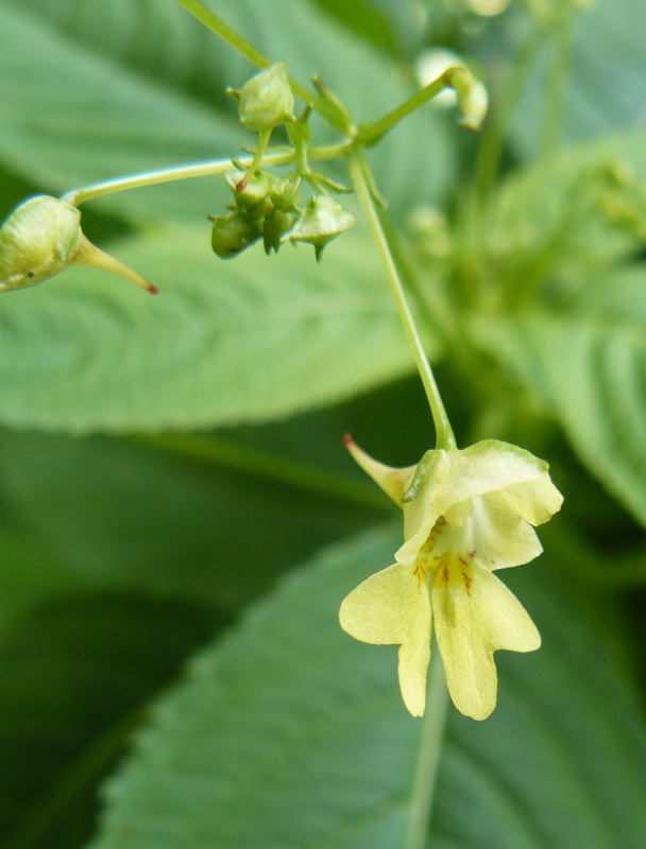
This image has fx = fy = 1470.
Please report the distance between the lens and the bud cluster located at column 270, row 191. Report lengths in cm. Roughly is fine. Say it as you would aloud.
Answer: Six centimetres.
Please report the distance between the lens and the branching stem located at column 402, row 301. Report lengths in cm. Roughly is fine. Say it as you would aloud.
Answer: Six centimetres.
Can you tell how far the flower petal located at column 477, row 634 is from the camera? Report lengths in cm. Roughly is fine. Say it as you would aloud.
Answer: Six centimetres.
